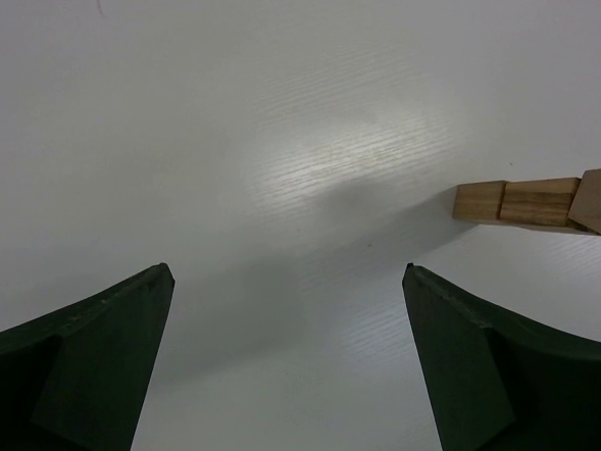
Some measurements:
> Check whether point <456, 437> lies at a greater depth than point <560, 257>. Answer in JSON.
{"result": false}
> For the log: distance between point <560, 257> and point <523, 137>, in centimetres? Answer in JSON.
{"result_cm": 11.6}
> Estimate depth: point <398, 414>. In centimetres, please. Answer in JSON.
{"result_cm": 33.9}
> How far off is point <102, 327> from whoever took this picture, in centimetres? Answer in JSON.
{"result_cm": 9.9}
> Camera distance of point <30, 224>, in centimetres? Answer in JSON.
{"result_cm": 28.2}
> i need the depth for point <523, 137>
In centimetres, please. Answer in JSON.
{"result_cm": 35.0}
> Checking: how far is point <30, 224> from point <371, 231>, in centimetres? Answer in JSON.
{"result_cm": 25.4}
